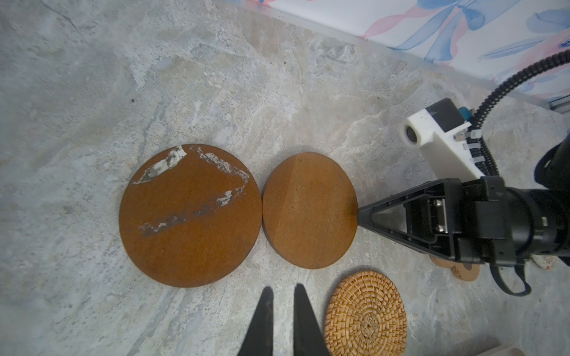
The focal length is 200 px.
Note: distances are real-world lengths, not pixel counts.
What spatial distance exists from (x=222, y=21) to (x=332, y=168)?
0.19 m

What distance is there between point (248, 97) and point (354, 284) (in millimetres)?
216

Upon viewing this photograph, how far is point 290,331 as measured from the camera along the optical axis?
0.616 ft

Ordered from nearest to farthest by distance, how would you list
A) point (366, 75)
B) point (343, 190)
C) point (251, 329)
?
point (251, 329), point (343, 190), point (366, 75)

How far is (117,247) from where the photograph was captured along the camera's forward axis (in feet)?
0.51

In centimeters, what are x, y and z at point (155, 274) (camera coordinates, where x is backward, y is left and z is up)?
(-15.0, 9.4, -6.4)

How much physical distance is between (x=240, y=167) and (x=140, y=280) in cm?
11.5

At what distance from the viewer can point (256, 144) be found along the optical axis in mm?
206

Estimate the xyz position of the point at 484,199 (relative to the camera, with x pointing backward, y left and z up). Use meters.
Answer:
(-0.161, -0.164, -0.013)

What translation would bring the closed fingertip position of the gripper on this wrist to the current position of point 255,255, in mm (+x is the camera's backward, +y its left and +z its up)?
(-95, 23, -13)

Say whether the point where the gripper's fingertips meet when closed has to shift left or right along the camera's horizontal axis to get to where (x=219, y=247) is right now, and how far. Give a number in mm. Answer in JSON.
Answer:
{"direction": "left", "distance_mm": 51}

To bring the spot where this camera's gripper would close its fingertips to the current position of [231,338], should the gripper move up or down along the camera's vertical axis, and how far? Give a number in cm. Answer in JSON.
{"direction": "down", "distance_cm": 7.3}

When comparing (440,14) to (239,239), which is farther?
(440,14)

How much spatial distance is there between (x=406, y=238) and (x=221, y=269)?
17.0cm

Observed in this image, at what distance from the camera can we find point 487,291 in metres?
0.29

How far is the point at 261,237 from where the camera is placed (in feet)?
0.64

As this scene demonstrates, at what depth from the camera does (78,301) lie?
5.58 inches

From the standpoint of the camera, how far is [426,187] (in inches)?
7.18

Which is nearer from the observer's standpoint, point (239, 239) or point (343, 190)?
point (239, 239)

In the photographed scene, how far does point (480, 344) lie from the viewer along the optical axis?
26.7 cm

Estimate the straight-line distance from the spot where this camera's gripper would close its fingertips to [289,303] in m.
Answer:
0.11

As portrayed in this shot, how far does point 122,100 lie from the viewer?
0.17 m

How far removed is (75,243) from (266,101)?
0.645 ft

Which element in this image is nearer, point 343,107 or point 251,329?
point 251,329

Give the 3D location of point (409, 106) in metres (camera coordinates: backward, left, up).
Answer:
(-0.294, -0.190, 0.105)

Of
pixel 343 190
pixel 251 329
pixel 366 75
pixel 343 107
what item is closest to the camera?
pixel 251 329

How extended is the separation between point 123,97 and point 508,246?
327 millimetres
